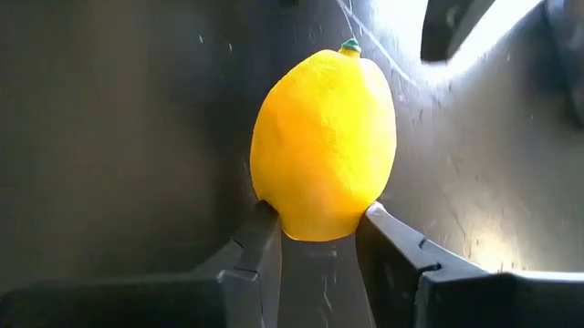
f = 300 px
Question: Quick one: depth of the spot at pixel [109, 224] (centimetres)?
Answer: 14.3 cm

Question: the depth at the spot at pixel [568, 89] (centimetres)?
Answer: 33.0 cm

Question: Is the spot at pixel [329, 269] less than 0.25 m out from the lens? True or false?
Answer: true

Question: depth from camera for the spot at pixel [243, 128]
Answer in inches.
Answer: 7.0 in

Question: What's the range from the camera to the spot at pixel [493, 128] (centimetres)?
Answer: 26.7 cm

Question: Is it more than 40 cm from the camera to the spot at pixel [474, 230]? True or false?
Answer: false

